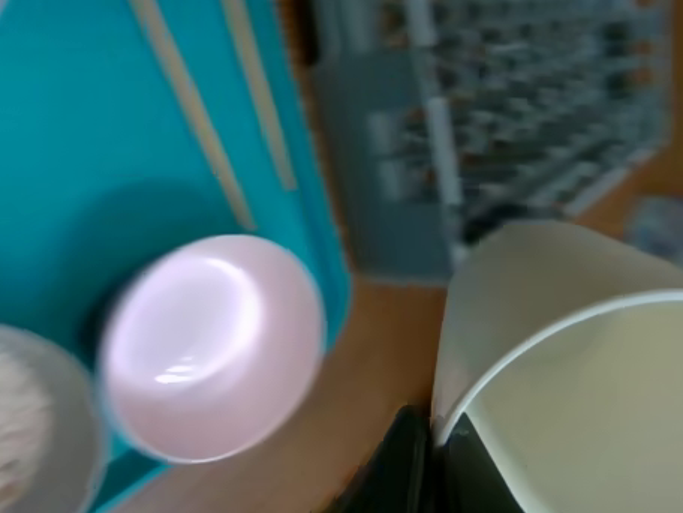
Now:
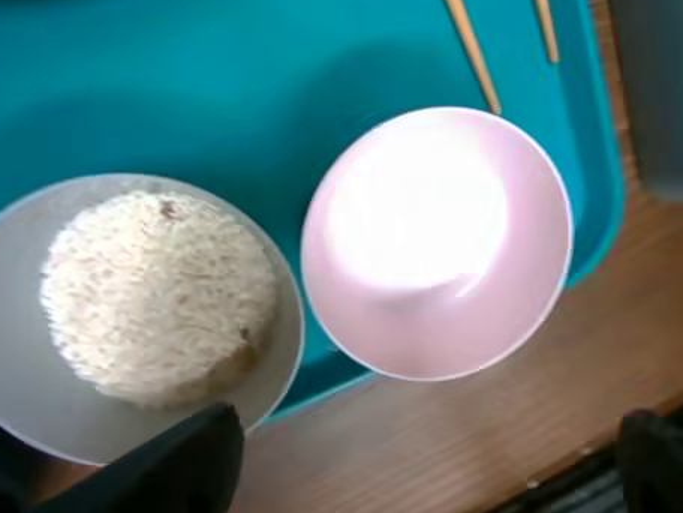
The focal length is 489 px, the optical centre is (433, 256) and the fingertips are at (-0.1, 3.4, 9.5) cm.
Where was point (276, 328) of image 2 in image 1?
[52, 452]
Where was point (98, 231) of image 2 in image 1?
out of view
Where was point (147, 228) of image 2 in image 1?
out of view
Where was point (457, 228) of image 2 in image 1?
[227, 322]
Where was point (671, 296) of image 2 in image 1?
[386, 352]
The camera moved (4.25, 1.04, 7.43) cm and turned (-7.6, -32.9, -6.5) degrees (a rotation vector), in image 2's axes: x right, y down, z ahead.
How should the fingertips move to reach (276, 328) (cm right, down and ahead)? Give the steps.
Match in image 1: (52, 452)
Lens distortion: small
Corrected for the turn = (52, 452) rotated by (7.6, 32.9, 6.5) degrees = (384, 327)
Disparity in x = 384 - 276 = 108 px
Pixels from centre = 384 - 433 = -49 px
Depth = (focal length × move right - pixels from centre × move ahead) / disparity = (489 × 4.25 - (-49) × 7.43) / 108 = (2078.25 - (-364.07)) / 108 = 2442.32 / 108 = 22.6 cm
Right of the camera = (x - centre x) × depth / focal length = (276 - 433) × 22.6 / 489 = -7.3 cm
Down from the camera = (y - centre y) × depth / focal length = (328 - 256) × 22.6 / 489 = 3.3 cm
Offset = (right, down, depth) - fingertips = (-7.3, 3.3, 22.6) - (-0.1, 3.4, 9.5) = (-7.2, -0.1, 13.1) cm
Would closing now pinch that exact spot? no
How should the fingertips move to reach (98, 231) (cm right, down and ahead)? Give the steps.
Match in image 1: out of view, so can't triangulate
Depth by eye ≈ 20.7 cm
Right of the camera ≈ -14.4 cm
Down from the camera ≈ -1.1 cm
Offset = (right, down, depth) - fingertips = (-14.4, -1.1, 20.7) - (-0.1, 3.4, 9.5) = (-14.3, -4.5, 11.2) cm
Would closing now pinch that exact spot? no
